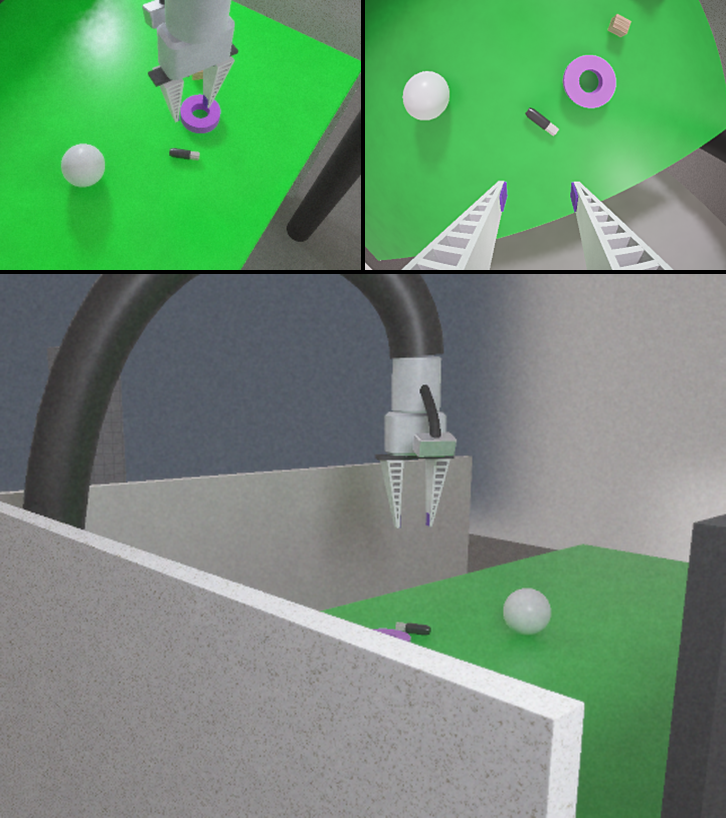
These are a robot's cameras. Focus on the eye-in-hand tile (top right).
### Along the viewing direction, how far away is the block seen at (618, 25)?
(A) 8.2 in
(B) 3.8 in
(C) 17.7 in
A

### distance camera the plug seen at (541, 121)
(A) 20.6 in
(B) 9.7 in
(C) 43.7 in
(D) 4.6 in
B

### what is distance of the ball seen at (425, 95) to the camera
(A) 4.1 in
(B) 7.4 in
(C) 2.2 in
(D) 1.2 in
B

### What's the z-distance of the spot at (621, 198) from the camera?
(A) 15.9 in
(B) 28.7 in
B

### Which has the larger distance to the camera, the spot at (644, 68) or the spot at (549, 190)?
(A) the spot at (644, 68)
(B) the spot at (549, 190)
B

